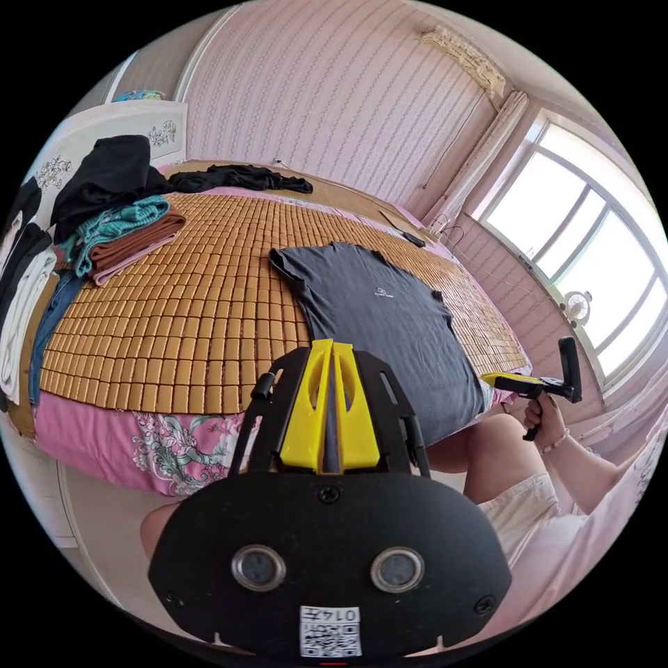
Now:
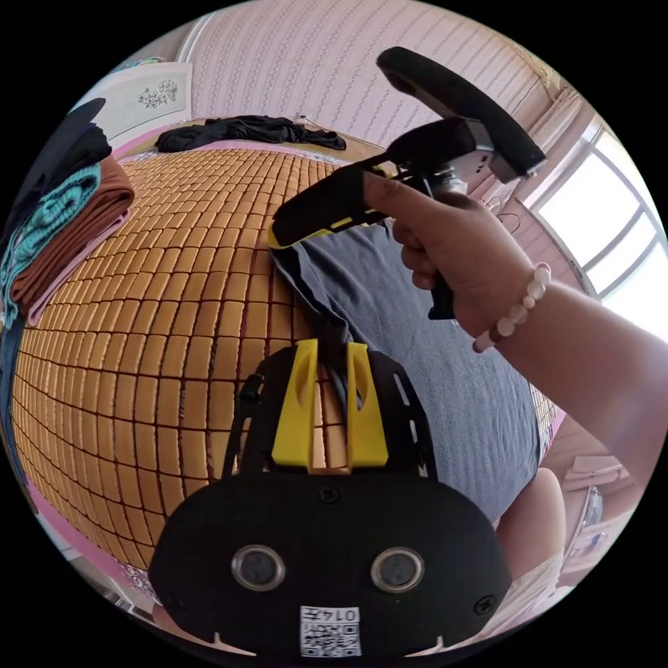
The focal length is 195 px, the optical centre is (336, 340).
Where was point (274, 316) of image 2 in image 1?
[272, 283]
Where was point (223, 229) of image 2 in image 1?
[241, 247]
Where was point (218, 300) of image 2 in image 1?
[245, 276]
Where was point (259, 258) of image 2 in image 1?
[262, 261]
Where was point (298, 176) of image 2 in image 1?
[279, 218]
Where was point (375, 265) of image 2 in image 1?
[324, 265]
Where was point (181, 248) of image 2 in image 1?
[220, 255]
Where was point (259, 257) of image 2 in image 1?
[262, 261]
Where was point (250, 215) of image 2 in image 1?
[254, 241]
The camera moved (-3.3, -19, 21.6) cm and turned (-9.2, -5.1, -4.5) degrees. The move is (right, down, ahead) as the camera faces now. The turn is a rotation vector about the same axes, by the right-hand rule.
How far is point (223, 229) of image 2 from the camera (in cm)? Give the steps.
In image 1: (241, 247)
Lens distortion: too large to triangulate
Depth ≈ 24.2 cm
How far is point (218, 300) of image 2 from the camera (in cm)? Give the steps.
In image 1: (245, 276)
Lens distortion: too large to triangulate
Depth ≈ 19.6 cm
